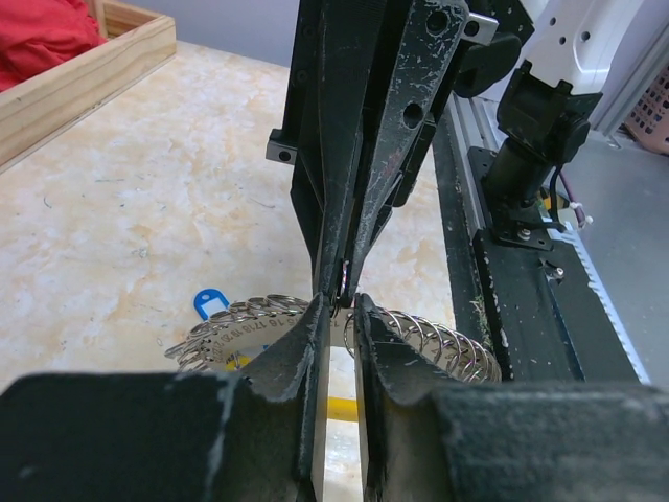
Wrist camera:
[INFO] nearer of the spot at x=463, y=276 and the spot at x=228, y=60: the spot at x=463, y=276
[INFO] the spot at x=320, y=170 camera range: 0.163 metres
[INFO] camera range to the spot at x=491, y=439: 0.031 metres
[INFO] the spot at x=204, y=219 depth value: 0.369 metres
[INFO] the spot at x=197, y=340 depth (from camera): 0.169 metres
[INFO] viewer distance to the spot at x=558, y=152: 0.408 metres
